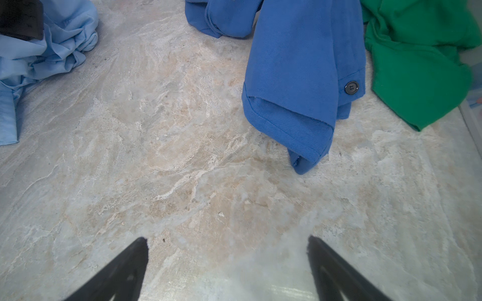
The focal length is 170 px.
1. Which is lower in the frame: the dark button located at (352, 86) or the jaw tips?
The jaw tips.
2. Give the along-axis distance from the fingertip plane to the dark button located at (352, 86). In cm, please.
About 22.7 cm.
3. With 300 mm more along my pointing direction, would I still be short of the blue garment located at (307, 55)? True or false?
False.
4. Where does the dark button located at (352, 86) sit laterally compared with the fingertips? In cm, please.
Right 20.1 cm.
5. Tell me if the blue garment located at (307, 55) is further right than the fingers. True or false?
True.
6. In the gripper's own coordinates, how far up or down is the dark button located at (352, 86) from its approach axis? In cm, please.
Up 4.9 cm.
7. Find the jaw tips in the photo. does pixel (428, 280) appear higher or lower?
Lower.
